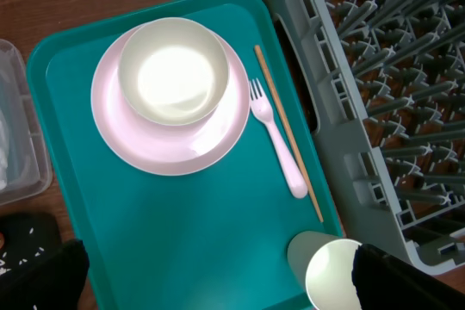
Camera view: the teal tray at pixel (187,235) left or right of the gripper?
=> left
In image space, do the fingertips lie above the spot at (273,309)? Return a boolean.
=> true
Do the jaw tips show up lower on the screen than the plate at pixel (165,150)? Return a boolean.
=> true
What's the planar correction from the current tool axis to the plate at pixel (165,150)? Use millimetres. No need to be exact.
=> 67 millimeters left, 71 millimeters down
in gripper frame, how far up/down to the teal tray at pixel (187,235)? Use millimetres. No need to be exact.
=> 167 millimeters down
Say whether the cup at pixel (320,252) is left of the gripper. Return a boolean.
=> false
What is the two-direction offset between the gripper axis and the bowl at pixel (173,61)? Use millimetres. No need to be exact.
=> 58 millimeters left, 25 millimeters up
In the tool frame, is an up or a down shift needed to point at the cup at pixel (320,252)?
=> down
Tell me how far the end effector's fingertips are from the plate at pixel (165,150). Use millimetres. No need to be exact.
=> 256 millimeters
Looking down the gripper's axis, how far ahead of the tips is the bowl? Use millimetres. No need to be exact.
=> 285 millimeters
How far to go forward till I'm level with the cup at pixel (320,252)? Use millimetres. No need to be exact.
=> 132 millimeters
